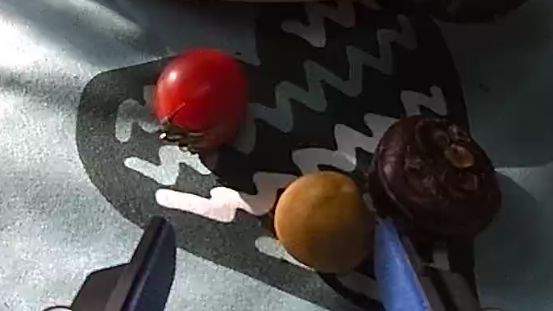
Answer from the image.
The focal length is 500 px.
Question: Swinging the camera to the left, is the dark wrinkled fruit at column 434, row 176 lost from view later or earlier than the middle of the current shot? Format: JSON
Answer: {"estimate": "earlier"}

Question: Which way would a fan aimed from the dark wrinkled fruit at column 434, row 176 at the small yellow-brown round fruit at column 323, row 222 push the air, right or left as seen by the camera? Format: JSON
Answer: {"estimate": "left"}

